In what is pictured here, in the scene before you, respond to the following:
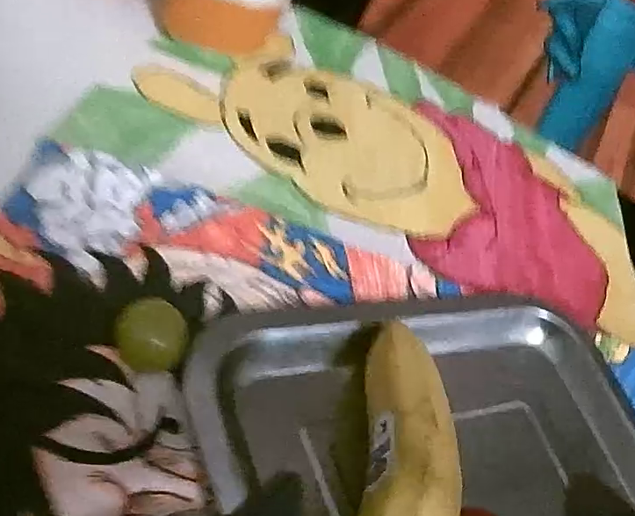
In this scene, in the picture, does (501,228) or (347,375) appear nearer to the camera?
(347,375)

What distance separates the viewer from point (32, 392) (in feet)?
0.675

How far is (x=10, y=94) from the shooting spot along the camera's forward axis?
309mm

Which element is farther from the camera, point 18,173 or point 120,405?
point 18,173

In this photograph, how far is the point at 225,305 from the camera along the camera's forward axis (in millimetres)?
268

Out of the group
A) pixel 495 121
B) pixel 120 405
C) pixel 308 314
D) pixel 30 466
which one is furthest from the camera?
pixel 495 121

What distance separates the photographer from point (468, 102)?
49.6cm

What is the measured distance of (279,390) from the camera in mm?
246

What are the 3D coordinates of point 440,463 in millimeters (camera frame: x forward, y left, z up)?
(203, -39, -67)

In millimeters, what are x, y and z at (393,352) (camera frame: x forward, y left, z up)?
(244, -29, -36)

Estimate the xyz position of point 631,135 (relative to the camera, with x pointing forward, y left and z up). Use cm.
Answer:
(72.4, -37.7, 15.8)

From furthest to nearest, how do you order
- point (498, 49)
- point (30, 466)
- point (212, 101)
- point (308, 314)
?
point (498, 49), point (212, 101), point (308, 314), point (30, 466)

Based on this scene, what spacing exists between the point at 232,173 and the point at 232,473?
169 mm

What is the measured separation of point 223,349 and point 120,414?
1.79 inches

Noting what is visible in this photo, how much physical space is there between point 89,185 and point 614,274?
0.344m

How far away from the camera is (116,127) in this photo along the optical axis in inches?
12.61

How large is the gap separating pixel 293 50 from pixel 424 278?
0.224m

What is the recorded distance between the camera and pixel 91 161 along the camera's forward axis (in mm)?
292

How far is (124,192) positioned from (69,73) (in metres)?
0.107

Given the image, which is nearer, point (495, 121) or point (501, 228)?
point (501, 228)

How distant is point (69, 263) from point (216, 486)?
0.365 feet

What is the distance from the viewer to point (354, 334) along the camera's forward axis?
267 millimetres

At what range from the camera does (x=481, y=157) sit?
446 mm
